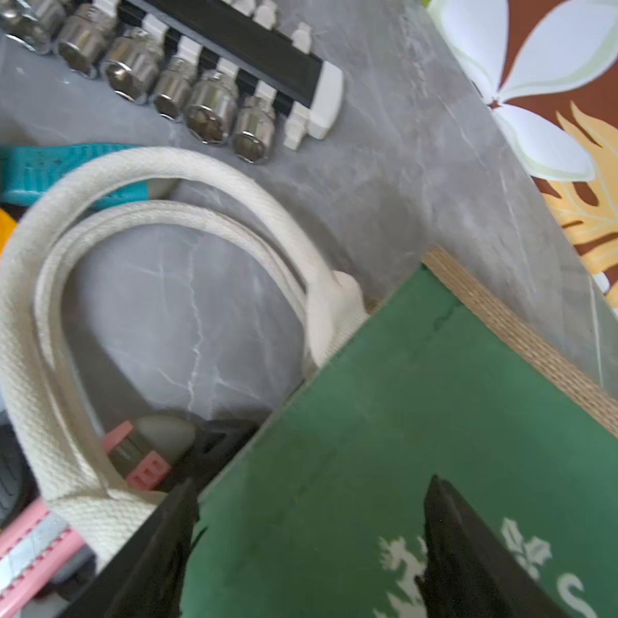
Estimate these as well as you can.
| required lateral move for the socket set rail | left |
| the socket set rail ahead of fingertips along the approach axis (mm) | 194 |
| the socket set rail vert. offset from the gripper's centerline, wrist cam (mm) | up by 121 |
